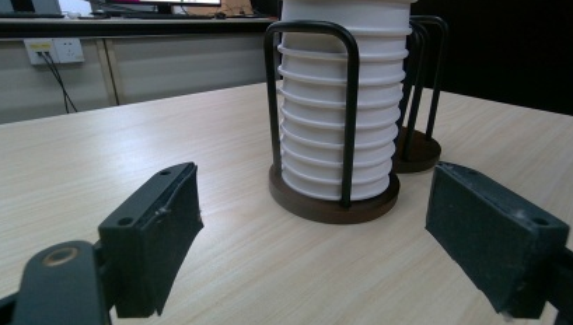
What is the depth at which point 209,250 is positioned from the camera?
0.190m

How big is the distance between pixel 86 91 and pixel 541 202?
153.1 cm

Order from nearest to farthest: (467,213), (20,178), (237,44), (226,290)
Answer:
1. (467,213)
2. (226,290)
3. (20,178)
4. (237,44)

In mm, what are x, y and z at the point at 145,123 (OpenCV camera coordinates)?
(-183, -50, 389)

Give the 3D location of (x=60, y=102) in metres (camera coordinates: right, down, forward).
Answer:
(-0.932, -0.246, 1.235)

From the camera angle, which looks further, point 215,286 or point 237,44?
point 237,44

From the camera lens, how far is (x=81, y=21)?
1065 mm

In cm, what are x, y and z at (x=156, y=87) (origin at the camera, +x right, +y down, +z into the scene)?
(-64.8, -37.3, 149.7)

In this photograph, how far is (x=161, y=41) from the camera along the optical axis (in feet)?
4.718

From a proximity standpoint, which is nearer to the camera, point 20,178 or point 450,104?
point 20,178

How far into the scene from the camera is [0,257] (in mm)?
180

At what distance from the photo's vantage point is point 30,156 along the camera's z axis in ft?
0.986

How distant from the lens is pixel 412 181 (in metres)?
0.271

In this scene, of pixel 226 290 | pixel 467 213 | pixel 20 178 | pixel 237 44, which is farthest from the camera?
pixel 237 44

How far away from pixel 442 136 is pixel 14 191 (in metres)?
0.434

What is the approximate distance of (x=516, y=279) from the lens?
0.058 meters

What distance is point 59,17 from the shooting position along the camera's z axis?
1084mm

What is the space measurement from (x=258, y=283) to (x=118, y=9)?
67.30 inches

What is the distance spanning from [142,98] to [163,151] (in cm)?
132.4

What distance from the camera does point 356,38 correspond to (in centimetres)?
17.0

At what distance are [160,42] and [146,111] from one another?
1186 millimetres

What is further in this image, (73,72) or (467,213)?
(73,72)

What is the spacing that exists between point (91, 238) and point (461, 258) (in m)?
0.210
